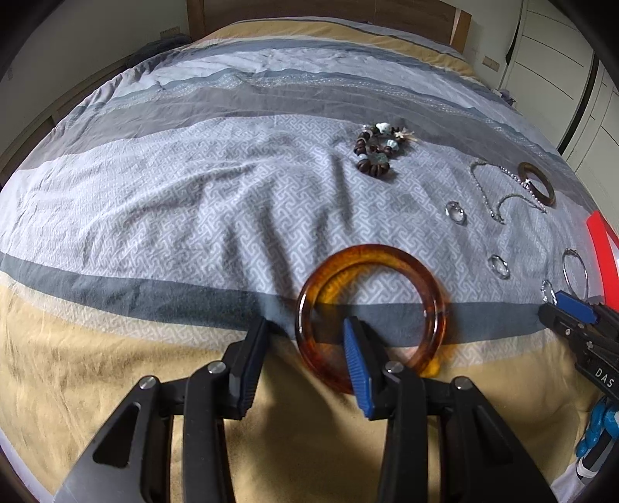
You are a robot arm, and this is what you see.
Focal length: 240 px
Next: the spot at 290,437 or the spot at 271,286, which is closer to the camera?
(A) the spot at 290,437
(B) the spot at 271,286
=> A
Does the spot at 179,240 appear closer to the camera than the spot at 353,431 in this picture?
(A) Yes
(B) No
=> B
From the camera's point of view, which is nearer: the spot at 285,158 or the spot at 303,64?
(A) the spot at 303,64
(B) the spot at 285,158
=> B
depth of the spot at 325,319
(A) 6.8 centimeters
(B) 4.3 centimeters
(C) 10.9 centimeters
(D) 2.7 centimeters
=> C
how far away is the spot at 285,158 from the spot at 179,240
(A) 3.2 centimeters
(B) 9.5 centimeters
(C) 1.8 centimeters
(D) 5.5 centimeters
=> B
